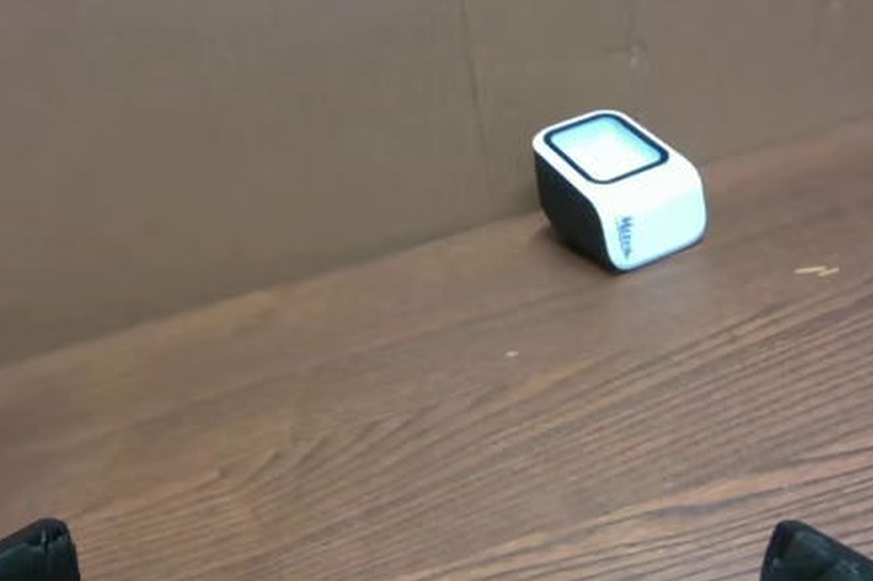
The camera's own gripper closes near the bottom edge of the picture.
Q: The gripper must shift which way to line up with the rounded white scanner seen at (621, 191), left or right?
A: right
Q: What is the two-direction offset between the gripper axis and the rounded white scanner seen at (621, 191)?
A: right by 15.4cm, then down by 4.8cm
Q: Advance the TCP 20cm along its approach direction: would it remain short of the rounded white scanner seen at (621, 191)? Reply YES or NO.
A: YES
